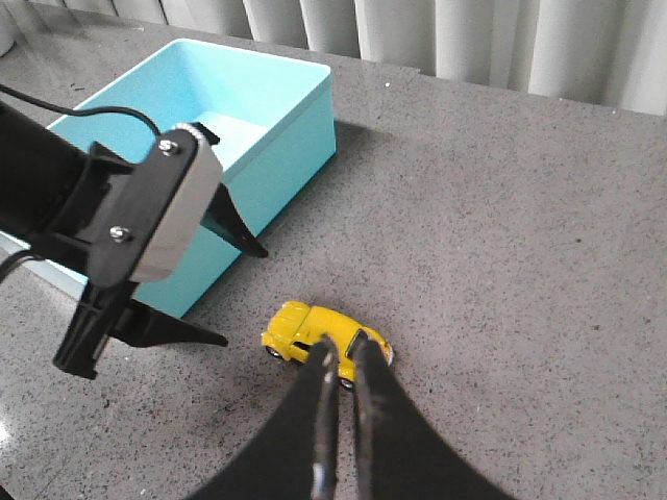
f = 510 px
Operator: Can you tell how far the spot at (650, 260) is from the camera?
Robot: around 42.9 cm
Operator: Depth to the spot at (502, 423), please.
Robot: around 35.8 cm
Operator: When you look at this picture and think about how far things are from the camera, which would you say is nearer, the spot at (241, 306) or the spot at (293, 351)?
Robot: the spot at (293, 351)
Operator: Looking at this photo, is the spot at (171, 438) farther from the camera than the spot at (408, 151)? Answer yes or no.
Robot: no
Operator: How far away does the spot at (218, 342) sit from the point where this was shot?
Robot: around 34.8 cm
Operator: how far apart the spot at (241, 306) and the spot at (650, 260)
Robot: around 35.4 cm
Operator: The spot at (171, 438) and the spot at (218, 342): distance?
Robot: around 10.3 cm
